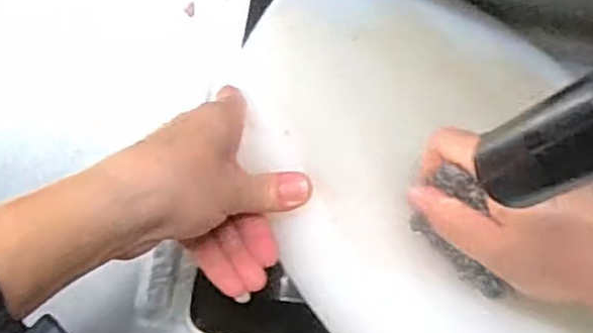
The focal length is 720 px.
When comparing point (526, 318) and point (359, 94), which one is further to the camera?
point (359, 94)

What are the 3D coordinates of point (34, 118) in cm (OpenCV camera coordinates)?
(-18.8, -3.4, 49.7)

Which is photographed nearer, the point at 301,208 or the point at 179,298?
the point at 301,208

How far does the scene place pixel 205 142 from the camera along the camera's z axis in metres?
0.35

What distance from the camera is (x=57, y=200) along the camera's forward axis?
12.19 inches

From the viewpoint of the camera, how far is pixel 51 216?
0.30m

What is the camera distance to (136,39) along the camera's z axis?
1.660ft

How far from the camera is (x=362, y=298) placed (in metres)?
0.39

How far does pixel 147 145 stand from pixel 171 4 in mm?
195

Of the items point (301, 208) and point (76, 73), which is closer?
point (301, 208)

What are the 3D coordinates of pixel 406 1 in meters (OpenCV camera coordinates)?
(0.089, -0.135, 0.601)

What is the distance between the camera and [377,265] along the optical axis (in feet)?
1.26

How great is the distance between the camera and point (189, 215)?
0.34m

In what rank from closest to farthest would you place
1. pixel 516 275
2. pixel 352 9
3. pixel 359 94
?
pixel 516 275, pixel 359 94, pixel 352 9

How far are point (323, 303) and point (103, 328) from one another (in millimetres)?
242

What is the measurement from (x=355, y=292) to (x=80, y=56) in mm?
265

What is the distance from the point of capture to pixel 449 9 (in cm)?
63.1

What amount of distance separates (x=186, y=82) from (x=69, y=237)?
0.23 m

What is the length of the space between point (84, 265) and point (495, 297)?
8.64 inches

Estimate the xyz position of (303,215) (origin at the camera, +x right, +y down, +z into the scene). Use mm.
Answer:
(3, 26, 383)

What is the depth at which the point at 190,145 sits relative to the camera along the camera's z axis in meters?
0.34

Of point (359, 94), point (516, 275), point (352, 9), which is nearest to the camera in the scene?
point (516, 275)

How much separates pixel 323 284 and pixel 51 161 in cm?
23.1
